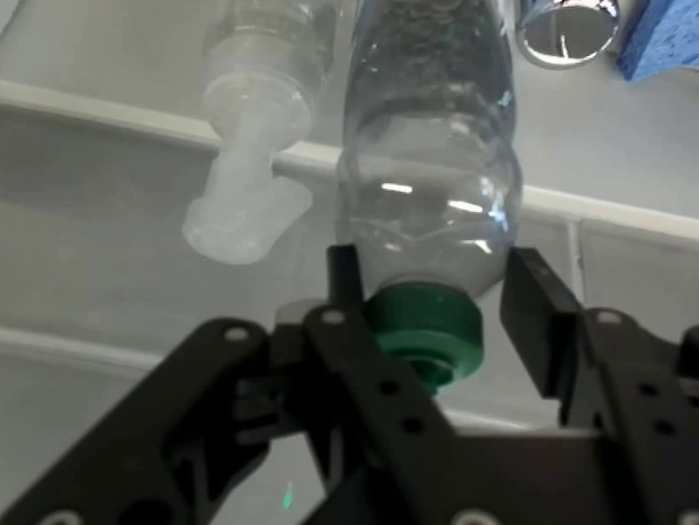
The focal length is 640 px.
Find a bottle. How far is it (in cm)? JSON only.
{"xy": [270, 35], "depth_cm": 21.1}
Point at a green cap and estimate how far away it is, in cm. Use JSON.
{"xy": [421, 314], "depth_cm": 15.0}
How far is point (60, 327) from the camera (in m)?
0.233
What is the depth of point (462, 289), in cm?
15.9
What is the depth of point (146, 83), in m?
0.282
